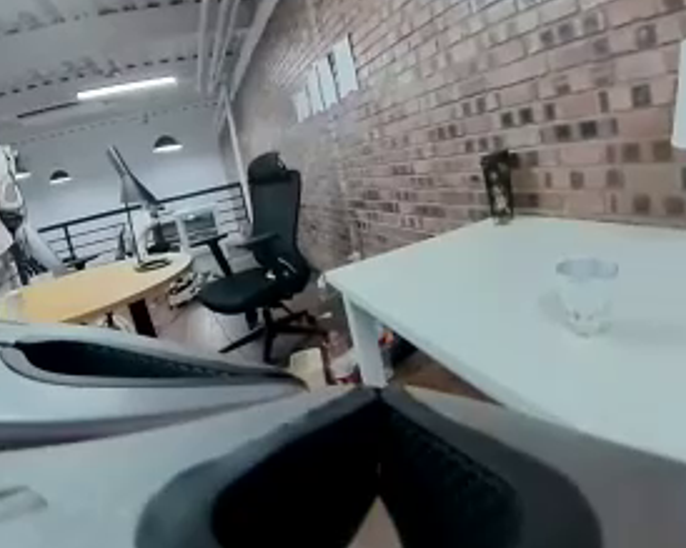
### I need to know: is the surface at [311, 96] nearer the camera than the surface at [652, 309] is?
No

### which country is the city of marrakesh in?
morocco

### Estimate the distance between the camera and the surface at [88, 286]. Measure in inches.
54.2 in

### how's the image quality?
it's fairly bright but soft and a bit blurry, with wide-angle distortion.

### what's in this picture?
a wide-angle view of a room with a brick wall, a white table with a clear cup and a small dark object on it, a black office chair, a light wood table, and the robot's gripper in front.

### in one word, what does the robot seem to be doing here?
reaching

